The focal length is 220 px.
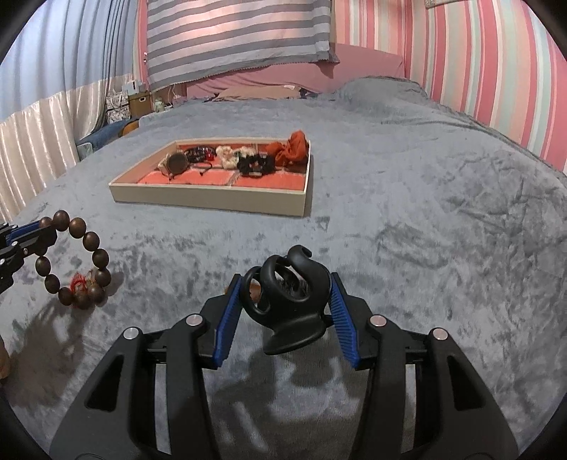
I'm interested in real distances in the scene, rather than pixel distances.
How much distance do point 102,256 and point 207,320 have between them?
174 millimetres

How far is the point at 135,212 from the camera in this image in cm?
27.4

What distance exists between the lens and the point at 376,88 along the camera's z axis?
1.19m

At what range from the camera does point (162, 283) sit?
18.3 centimetres

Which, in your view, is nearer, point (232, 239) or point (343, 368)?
point (343, 368)

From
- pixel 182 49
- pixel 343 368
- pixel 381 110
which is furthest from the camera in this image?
pixel 182 49

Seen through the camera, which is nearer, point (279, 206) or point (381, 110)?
point (279, 206)

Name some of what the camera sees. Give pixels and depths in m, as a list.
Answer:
- cream tray (209, 201): 0.272 m
- orange pouch (291, 150): 0.373 m

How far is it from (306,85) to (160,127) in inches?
51.00

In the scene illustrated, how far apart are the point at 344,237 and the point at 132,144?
801 mm

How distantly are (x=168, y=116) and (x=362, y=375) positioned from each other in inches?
53.42

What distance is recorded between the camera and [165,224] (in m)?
0.25

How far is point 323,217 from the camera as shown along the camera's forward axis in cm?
26.9

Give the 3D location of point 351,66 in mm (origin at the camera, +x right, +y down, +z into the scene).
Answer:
(585, -1356, 1444)

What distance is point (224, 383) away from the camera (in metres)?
0.12

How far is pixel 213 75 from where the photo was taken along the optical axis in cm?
152.6

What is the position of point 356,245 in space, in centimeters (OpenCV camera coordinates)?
(7.8, 2.2, 22.5)

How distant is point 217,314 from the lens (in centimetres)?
8.3
